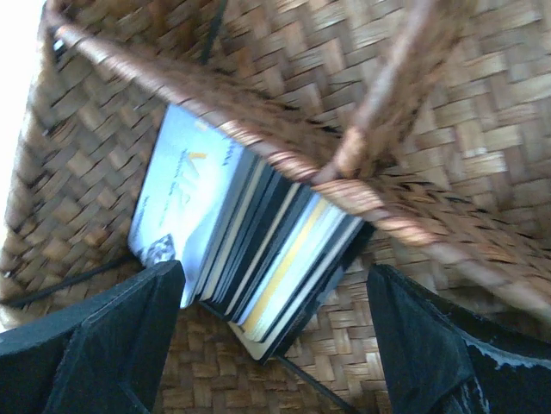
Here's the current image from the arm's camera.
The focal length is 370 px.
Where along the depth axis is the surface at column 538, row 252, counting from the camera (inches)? about 4.4in
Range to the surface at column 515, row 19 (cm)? about 11.7cm
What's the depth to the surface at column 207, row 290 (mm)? about 186mm
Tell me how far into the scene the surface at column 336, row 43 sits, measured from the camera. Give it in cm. about 14.3cm
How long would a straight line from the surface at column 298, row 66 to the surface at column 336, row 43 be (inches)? about 0.7in
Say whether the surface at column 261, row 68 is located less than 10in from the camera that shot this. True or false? true
